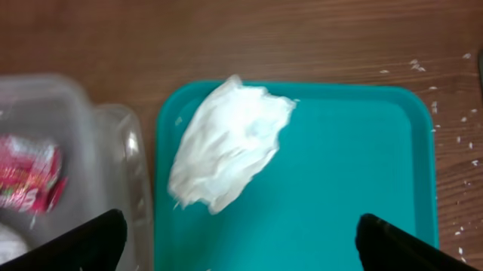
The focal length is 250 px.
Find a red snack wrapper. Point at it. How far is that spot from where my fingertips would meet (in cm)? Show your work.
Where the fingertips would meet: pixel (239, 223), depth ≈ 9.5 cm
Red snack wrapper: pixel (32, 187), depth ≈ 22.0 cm
Ahead = object depth − fingertip depth = 22.0 − 9.5 = 12.5 cm
Right of the fingertips ≈ -18.9 cm
Down from the fingertips ≈ 1.2 cm
Distance = √(ahead² + right² + down²) = √(12.5² + (-18.9)² + 1.2²) = 22.7 cm
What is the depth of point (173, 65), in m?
0.261
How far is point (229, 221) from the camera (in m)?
0.255
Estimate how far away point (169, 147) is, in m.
0.248
